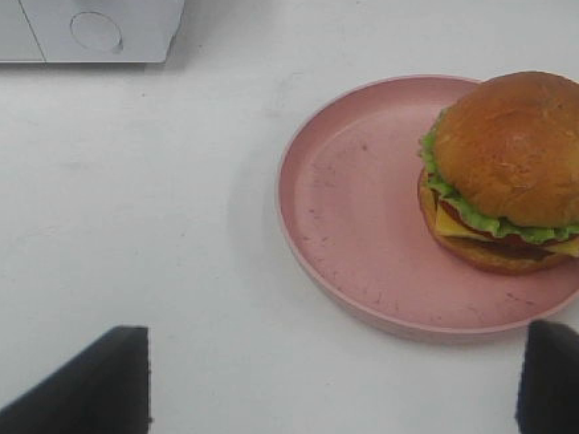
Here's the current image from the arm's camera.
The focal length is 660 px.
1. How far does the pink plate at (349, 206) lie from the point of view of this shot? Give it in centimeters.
about 42.9 cm
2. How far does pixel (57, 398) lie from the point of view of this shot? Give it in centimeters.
about 9.2 cm
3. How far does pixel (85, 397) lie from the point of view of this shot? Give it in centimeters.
about 9.3 cm
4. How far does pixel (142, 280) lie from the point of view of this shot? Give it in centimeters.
about 41.2 cm
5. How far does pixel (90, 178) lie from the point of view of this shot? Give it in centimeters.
about 46.6 cm
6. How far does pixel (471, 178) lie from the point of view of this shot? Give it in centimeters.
about 34.7 cm
